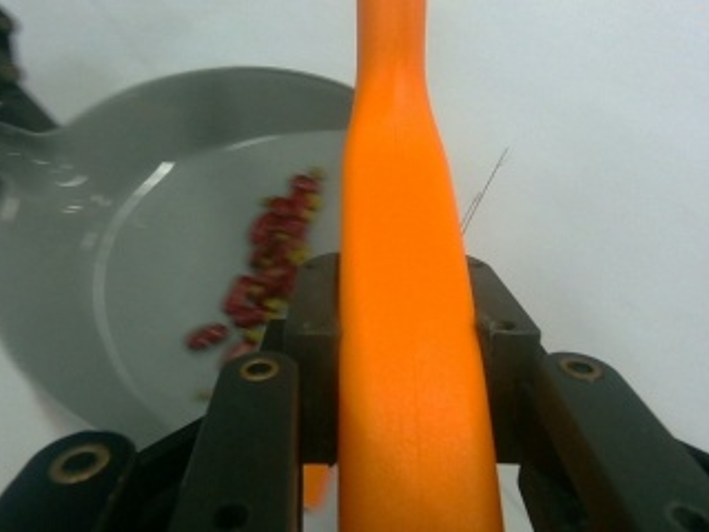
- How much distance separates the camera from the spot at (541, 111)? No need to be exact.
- 10 in.
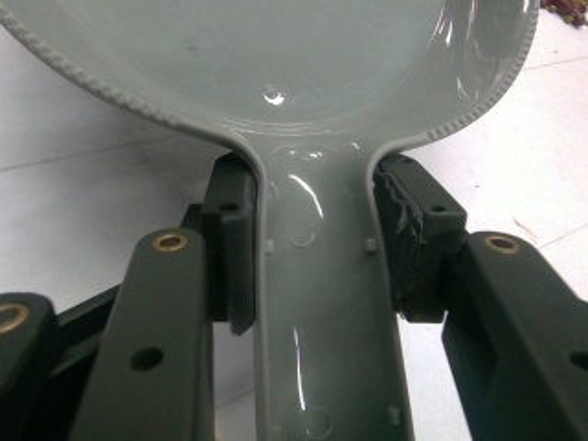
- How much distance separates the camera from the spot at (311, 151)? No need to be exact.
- 4 in.
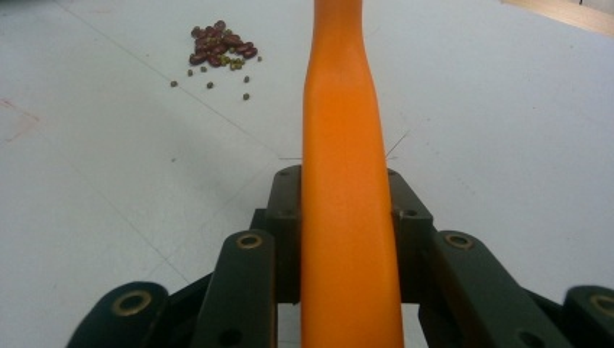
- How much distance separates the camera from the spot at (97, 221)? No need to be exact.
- 7 in.
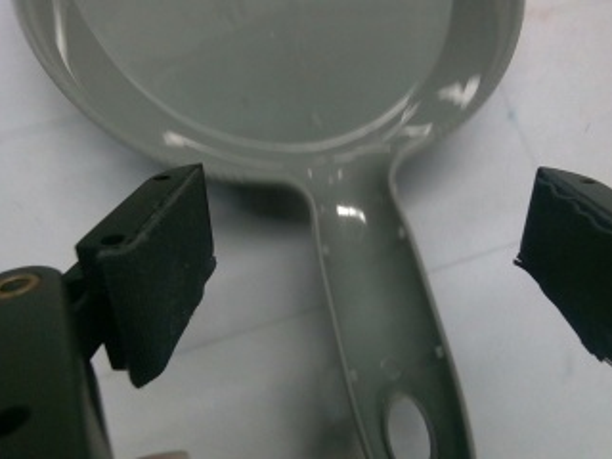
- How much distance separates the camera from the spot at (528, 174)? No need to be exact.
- 6 in.
